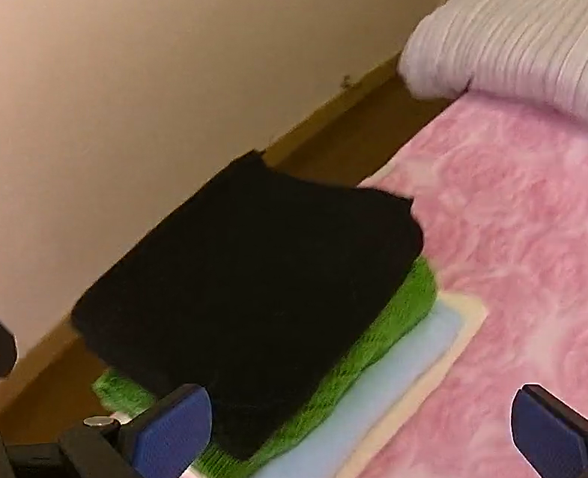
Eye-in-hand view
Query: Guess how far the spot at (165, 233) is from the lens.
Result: The distance between the camera and the spot at (165, 233) comes out to 0.49 meters.
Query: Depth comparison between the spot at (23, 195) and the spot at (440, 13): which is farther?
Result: Of the spot at (23, 195) and the spot at (440, 13), the more remote from the camera is the spot at (23, 195).
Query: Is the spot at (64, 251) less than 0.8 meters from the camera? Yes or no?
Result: no
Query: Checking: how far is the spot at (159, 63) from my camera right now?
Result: The spot at (159, 63) lies at roughly 1.44 meters from the camera.
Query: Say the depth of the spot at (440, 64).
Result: Measured from the camera, the spot at (440, 64) is 0.93 meters away.
